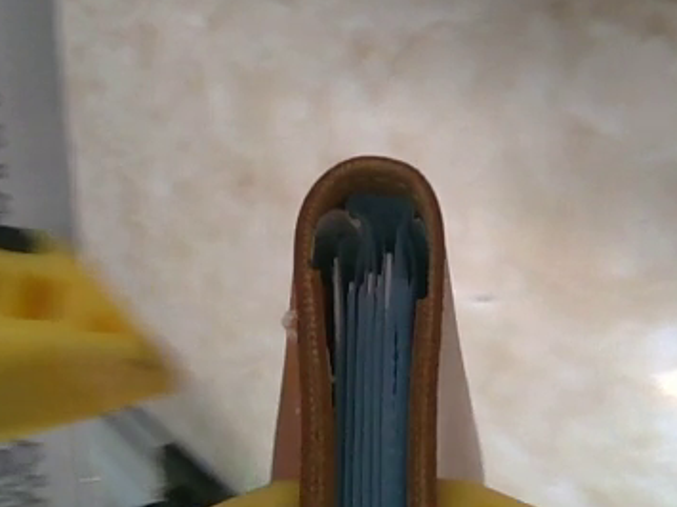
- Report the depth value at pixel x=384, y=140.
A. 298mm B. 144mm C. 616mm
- A.
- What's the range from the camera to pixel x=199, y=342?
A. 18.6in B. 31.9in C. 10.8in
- A.
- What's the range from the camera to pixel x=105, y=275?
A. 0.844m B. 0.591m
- B.
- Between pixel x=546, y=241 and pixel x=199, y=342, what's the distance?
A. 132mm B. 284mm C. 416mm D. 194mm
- B.
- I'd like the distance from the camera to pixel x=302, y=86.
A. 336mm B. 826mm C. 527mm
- A.
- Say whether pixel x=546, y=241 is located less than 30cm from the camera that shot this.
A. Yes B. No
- A.
